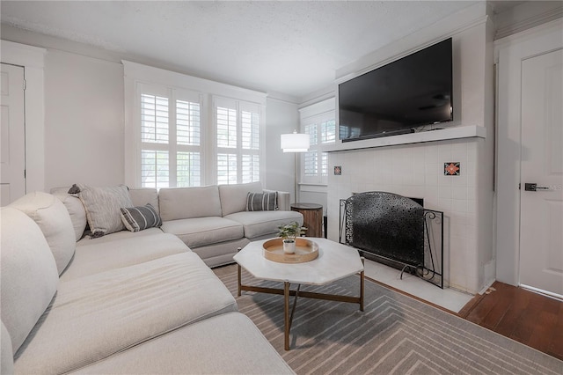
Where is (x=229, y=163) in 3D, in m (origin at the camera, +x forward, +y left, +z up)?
(3.75, 0.83, 0.38)

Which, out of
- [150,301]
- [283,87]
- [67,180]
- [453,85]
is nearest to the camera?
[150,301]

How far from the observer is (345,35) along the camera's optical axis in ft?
8.23

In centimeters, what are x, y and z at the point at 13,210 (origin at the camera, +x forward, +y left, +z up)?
(104, 118, -10)

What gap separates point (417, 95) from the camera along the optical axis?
2.33 meters

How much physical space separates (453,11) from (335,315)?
9.14 feet

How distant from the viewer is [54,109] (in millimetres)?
2580

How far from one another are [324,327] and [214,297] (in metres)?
0.84

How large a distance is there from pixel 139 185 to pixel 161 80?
1.40 metres

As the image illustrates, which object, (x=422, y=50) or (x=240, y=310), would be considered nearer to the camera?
(x=240, y=310)

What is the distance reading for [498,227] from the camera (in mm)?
2234

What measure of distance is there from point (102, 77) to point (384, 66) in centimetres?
325

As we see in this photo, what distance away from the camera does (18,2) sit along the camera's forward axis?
6.70ft

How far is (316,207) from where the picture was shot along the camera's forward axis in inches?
138

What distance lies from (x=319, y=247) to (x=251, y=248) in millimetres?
569

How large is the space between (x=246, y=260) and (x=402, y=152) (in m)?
1.94

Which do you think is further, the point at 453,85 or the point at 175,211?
the point at 175,211

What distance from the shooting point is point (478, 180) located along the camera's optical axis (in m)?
2.00

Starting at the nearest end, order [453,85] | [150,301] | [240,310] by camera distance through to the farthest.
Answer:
1. [150,301]
2. [240,310]
3. [453,85]

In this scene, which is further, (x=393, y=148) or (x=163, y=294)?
(x=393, y=148)

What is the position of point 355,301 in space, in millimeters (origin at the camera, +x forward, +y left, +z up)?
(1696, -531, -813)

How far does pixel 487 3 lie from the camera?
6.60 feet

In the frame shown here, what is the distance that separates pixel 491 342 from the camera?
4.68ft
